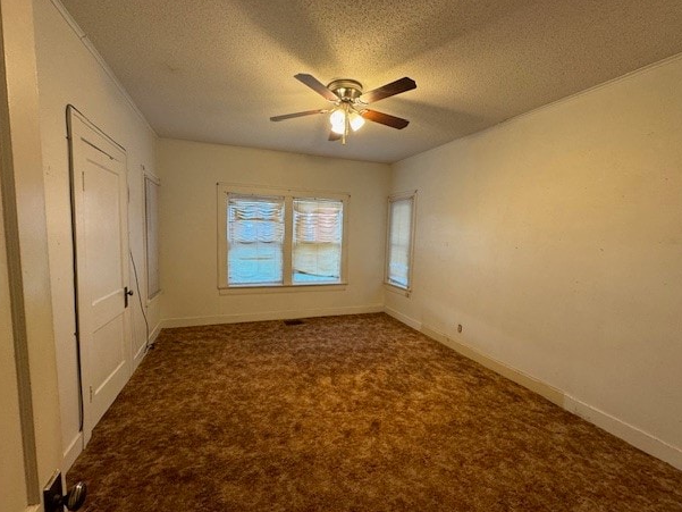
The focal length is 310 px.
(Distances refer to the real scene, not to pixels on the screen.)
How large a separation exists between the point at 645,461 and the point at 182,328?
4737 millimetres

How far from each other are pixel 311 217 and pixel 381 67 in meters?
2.94

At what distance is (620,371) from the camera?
92.5 inches

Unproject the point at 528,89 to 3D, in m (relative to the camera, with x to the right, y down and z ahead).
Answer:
(1.50, -1.35, 2.57)

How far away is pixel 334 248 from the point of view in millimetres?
5184

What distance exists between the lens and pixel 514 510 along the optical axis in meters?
1.67

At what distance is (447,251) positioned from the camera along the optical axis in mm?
4077

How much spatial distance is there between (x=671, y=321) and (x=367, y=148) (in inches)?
138

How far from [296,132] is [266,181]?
1135mm

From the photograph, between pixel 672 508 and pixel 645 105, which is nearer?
pixel 672 508

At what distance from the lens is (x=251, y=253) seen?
471 cm

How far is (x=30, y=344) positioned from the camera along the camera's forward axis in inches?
22.0

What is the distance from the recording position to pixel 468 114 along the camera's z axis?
3102 millimetres

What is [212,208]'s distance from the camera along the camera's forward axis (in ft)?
14.4

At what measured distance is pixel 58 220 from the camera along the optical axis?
1731mm

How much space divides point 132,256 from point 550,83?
3909 mm

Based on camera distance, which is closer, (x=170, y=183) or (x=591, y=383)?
(x=591, y=383)

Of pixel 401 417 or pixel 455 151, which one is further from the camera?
pixel 455 151

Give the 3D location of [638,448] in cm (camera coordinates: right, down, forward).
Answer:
(206, 134, 221)

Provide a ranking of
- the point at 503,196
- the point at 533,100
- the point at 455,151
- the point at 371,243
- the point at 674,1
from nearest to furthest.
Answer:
the point at 674,1
the point at 533,100
the point at 503,196
the point at 455,151
the point at 371,243

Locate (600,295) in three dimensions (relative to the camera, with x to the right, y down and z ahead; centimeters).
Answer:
(201, 31, 247)

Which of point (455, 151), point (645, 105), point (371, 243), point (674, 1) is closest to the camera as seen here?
point (674, 1)

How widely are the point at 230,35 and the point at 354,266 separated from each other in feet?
12.5
